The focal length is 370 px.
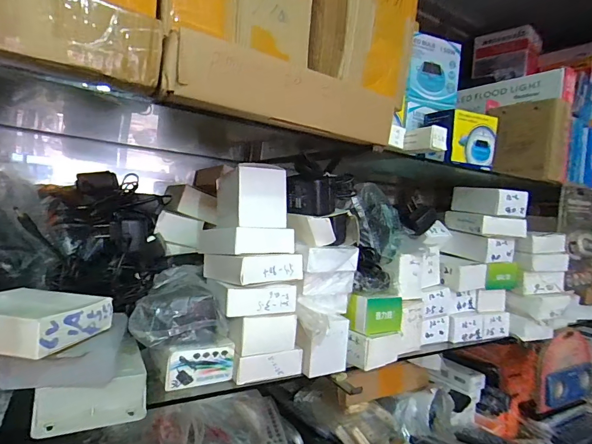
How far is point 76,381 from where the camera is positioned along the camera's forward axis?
0.975ft

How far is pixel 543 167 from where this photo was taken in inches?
25.12

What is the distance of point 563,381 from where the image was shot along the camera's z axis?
678 mm

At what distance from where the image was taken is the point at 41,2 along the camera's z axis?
249mm

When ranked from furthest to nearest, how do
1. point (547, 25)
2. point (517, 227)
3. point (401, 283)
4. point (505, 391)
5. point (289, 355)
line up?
point (547, 25)
point (505, 391)
point (517, 227)
point (401, 283)
point (289, 355)

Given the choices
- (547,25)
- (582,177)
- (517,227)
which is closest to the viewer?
(517,227)

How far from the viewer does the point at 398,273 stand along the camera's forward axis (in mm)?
515

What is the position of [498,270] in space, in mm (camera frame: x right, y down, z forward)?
(337, 81, 613)

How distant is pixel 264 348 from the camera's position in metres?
0.40

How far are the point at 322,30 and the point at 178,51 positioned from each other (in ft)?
0.64

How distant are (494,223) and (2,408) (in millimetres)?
629

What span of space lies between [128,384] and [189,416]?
0.23 m

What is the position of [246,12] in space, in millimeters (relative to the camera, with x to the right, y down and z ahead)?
(-49, -211, 373)

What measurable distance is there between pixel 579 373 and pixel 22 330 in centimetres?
87.4

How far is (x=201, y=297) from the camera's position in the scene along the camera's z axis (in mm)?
385

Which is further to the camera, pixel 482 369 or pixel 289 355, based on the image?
pixel 482 369

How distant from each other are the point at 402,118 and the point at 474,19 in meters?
0.64

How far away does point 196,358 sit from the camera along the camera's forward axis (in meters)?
0.37

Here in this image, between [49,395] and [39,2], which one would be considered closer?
[39,2]

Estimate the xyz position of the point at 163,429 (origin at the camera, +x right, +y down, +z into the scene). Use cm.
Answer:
(-17.5, 27.4, 48.7)

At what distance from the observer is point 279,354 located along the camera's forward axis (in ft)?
1.35

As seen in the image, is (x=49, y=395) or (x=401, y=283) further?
(x=401, y=283)

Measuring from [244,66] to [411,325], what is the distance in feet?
1.30
